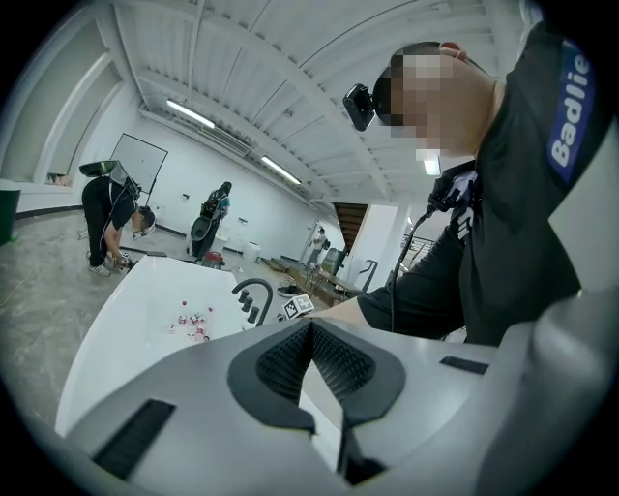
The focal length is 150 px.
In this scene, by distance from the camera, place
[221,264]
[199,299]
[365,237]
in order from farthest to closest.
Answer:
[365,237], [221,264], [199,299]

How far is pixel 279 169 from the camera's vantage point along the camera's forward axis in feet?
10.907

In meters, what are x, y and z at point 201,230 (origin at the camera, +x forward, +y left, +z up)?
(2.354, 2.050, 0.322)

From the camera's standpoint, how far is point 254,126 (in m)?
2.429

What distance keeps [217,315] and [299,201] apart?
195.87 inches

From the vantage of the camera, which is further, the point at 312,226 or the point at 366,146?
the point at 312,226

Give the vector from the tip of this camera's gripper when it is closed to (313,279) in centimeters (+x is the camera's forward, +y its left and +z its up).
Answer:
(380.9, -7.4, -83.0)

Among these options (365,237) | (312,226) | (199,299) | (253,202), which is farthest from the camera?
(312,226)

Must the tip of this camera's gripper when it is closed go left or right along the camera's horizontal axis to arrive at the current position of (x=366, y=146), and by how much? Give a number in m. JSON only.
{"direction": "right", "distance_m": 0.900}

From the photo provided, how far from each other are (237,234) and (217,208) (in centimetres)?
198.4

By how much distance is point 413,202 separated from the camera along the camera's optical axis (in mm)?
2580

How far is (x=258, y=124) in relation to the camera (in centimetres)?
235.9

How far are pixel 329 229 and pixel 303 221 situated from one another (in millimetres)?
1094

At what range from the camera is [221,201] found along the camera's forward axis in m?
2.532

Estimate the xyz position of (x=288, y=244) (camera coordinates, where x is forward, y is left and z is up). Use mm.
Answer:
(5652, 868, 102)

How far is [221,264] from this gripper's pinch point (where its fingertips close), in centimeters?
232.2

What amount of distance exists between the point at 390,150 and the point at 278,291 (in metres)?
3.172

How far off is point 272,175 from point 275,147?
5.110ft

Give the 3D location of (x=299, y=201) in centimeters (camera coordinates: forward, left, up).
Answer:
(543.0, 44.1, 177.6)

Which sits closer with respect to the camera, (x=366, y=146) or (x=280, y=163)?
(x=366, y=146)

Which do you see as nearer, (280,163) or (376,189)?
(376,189)

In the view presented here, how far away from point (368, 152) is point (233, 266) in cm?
361.2

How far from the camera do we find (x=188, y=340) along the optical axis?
75.5cm

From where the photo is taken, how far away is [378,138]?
1758 mm

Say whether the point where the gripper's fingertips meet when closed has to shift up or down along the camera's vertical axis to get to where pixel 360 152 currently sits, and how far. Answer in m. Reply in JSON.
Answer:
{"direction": "up", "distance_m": 1.565}

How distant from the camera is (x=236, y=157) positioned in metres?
3.396

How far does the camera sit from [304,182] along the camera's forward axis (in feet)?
13.814
